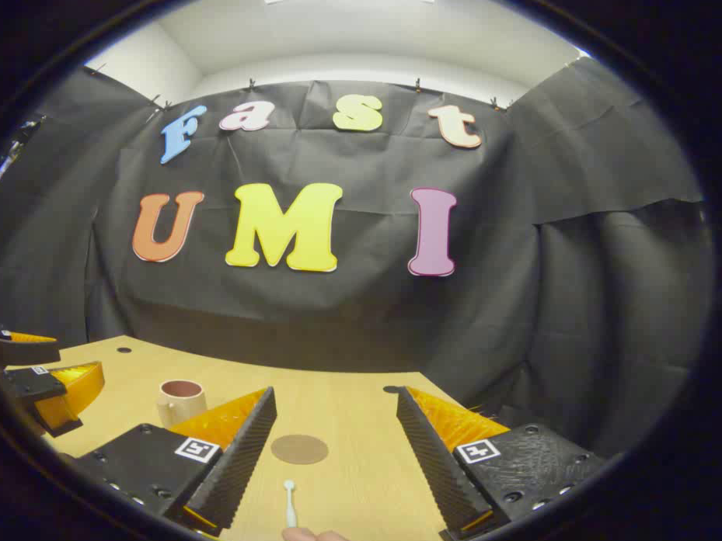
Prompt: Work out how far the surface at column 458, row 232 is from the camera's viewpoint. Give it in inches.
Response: 28.6 inches

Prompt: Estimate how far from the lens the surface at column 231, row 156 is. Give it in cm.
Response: 76.0 centimetres

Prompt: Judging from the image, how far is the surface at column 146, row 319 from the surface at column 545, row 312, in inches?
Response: 52.7 inches

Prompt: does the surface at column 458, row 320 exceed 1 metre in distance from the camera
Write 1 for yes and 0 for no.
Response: 0

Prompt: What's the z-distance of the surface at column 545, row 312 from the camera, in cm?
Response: 63.8 centimetres

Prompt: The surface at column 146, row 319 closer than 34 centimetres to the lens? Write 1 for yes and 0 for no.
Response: 0

